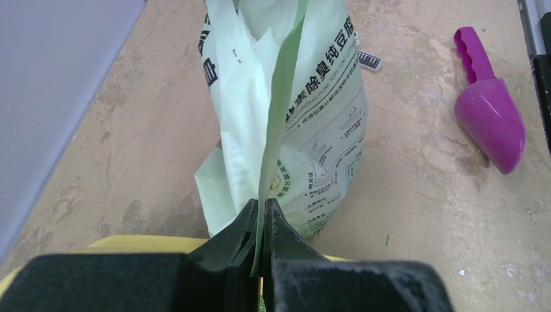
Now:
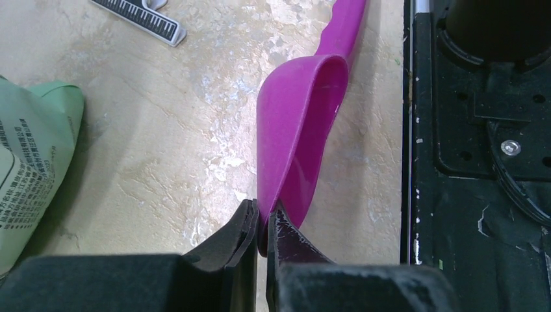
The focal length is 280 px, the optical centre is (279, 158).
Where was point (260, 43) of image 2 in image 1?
[435, 71]
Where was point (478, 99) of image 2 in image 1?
moved
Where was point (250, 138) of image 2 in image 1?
[446, 125]
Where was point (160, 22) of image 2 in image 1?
[366, 57]
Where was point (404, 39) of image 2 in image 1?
[532, 69]
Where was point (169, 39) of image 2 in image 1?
[374, 67]
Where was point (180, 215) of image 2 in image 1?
[413, 166]
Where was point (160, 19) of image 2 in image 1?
[366, 55]
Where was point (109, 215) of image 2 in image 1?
[365, 167]
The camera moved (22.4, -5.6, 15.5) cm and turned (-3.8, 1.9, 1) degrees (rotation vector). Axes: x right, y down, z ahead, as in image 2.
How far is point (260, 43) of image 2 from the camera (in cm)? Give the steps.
In image 1: (435, 71)
Lens distortion: small
With the camera's turn undone = (435, 71) rotated by (3.8, -1.9, -1) degrees = (425, 49)
Disparity in x = 425 - 260 = 165 px
Pixels from centre = 425 - 279 = 146 px
Depth = (focal length × move right - pixels from centre × move ahead) / disparity = (280 × 22.4 - 146 × 15.5) / 165 = (6272 - 2263) / 165 = 4009 / 165 = 24.3 cm
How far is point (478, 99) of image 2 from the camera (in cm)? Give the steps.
In image 1: it moved, so can't triangulate
Depth ≈ 17.0 cm
